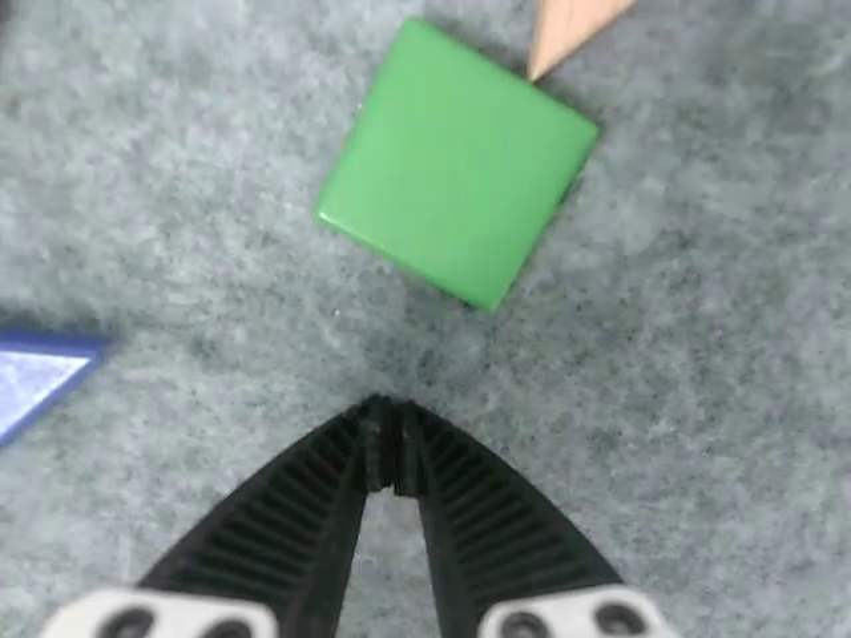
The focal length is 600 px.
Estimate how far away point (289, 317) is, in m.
0.11
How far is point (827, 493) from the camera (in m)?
0.12
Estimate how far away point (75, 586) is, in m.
0.12
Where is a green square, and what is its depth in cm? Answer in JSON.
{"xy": [459, 160], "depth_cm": 9.6}
